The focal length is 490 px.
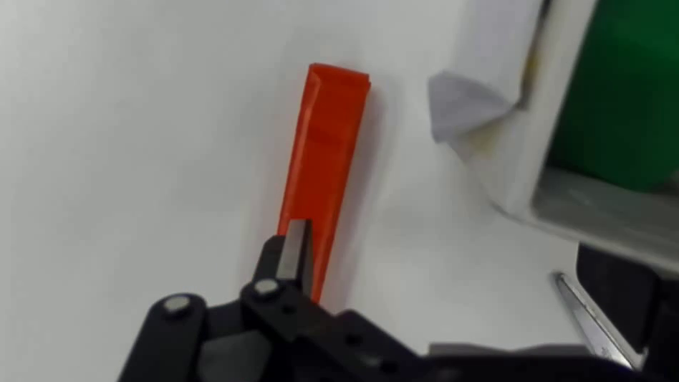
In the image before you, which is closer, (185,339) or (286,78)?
(185,339)

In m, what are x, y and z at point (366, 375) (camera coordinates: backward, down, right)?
(-0.083, 0.031, 0.005)

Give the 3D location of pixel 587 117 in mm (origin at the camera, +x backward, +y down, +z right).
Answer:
(-119, -18, 61)

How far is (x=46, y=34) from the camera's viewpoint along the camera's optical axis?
17.5 cm

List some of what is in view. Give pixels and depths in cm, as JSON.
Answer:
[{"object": "green faceted block", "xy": [677, 55], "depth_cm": 9.7}]

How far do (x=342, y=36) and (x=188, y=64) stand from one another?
0.056 metres

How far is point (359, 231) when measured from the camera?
7.44 inches

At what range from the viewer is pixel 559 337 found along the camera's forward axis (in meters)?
0.196

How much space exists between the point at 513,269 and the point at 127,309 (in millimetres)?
157

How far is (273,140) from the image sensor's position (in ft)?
0.593

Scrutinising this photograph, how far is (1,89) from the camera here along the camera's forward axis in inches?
7.15

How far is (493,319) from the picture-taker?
0.643 ft

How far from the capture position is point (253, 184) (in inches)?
7.33

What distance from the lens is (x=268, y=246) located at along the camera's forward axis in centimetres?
14.0

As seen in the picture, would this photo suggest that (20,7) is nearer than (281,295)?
No

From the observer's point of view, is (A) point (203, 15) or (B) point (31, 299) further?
(B) point (31, 299)

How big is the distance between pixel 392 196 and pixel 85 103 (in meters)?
0.119

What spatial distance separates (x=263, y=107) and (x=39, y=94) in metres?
0.083
